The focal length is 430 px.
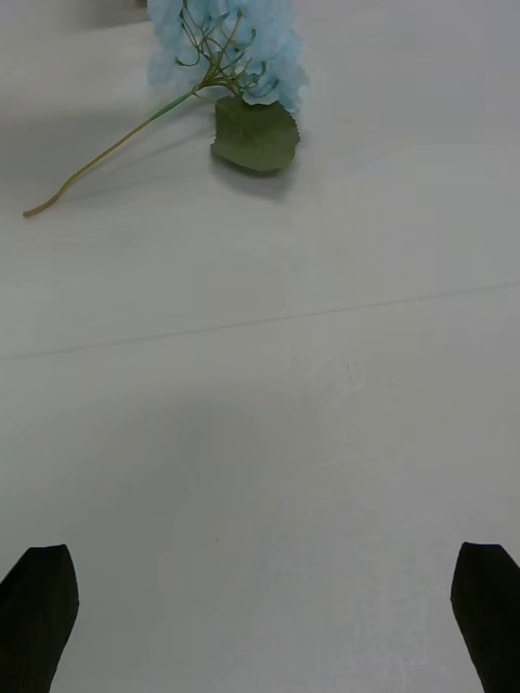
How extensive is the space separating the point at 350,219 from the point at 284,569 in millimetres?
291

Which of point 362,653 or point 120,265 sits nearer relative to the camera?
point 362,653

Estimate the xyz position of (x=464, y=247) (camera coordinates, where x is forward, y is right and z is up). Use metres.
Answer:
(0.364, 0.180, 0.087)

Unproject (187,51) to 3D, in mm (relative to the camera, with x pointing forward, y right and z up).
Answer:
(431, -68, 304)

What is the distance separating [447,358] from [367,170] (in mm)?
198

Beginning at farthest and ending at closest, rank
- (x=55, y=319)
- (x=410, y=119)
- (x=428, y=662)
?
(x=410, y=119)
(x=55, y=319)
(x=428, y=662)

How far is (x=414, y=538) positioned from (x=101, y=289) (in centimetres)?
31.9

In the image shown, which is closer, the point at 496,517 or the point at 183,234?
the point at 496,517

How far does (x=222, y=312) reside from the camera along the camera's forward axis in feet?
1.184

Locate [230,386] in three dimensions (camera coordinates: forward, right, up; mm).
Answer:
(336, -19, -30)

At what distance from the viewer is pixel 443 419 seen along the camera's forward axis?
31.2 cm

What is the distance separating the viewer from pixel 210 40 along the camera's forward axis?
404 mm

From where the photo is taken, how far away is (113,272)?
0.386 metres

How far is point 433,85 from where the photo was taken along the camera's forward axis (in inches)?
17.28

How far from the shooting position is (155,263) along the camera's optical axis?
1.264 ft

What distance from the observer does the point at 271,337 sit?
34.8cm

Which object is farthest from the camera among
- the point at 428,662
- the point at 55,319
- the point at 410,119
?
the point at 410,119

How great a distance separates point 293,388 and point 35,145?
1.267 feet

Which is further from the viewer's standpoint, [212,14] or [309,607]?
[212,14]

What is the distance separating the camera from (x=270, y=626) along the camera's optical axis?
10.76 inches

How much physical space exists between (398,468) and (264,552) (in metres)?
0.110

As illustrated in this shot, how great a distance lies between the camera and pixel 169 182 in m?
0.420

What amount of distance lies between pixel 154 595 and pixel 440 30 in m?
0.617
